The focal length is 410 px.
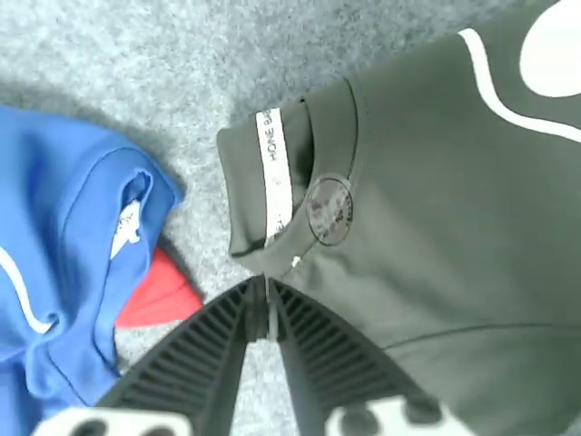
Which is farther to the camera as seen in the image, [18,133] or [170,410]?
[18,133]

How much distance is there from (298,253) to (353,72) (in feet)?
0.276

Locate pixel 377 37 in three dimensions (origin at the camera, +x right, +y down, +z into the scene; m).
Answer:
(0.037, -0.076, 0.173)

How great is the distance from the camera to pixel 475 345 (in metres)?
0.210

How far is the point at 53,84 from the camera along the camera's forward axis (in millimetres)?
187

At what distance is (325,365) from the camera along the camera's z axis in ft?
0.303

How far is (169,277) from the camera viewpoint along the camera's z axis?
0.640 feet

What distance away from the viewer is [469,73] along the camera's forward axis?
0.175 metres

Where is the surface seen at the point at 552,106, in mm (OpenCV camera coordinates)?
(113, -48, 176)

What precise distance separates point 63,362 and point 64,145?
109 millimetres

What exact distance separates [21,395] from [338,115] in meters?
0.203

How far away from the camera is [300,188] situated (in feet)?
0.592

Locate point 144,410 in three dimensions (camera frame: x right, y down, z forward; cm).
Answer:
(-2.7, 3.6, 7.8)

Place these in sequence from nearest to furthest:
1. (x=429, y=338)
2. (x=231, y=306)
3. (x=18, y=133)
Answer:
(x=231, y=306)
(x=18, y=133)
(x=429, y=338)

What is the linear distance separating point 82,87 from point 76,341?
0.122 m

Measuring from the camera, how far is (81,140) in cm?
17.6

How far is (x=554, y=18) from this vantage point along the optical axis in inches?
6.56

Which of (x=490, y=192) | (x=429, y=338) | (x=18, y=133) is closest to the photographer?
(x=18, y=133)

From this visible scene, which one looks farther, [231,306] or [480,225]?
[480,225]

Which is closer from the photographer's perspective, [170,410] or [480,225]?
[170,410]

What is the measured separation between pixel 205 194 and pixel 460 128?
4.73 inches

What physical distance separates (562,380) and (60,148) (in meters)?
0.267

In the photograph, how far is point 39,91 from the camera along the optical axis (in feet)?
0.618
